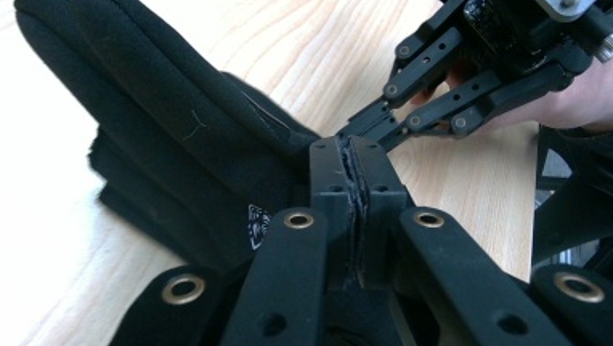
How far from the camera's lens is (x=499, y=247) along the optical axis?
23.3 cm

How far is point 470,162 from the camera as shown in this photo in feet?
0.868

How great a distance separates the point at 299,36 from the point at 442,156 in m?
0.139

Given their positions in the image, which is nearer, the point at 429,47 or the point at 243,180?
the point at 243,180

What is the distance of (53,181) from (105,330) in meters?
0.066

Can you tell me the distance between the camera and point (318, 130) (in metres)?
0.220

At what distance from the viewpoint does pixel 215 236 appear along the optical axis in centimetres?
16.2

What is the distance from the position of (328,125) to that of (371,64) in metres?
0.084

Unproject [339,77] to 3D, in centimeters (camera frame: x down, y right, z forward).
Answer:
(-7.0, 2.4, 25.3)

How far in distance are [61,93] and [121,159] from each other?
0.047 metres

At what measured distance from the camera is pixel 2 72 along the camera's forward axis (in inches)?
6.39

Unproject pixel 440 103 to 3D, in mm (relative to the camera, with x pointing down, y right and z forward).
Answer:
(-35, 67, 170)

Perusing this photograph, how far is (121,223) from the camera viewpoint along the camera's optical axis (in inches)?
5.95

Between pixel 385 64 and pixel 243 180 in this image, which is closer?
pixel 243 180

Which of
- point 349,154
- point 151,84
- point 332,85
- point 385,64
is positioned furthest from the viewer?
point 385,64

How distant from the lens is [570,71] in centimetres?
15.1

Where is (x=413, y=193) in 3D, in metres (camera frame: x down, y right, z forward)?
(0.013, 0.070, 0.225)

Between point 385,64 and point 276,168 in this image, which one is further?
point 385,64

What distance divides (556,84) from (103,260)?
21.1 centimetres

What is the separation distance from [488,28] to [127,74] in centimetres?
16.4

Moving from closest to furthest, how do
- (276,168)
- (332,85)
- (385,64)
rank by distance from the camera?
(276,168) < (332,85) < (385,64)

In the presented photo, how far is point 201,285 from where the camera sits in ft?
0.200

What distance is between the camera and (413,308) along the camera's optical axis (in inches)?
2.88
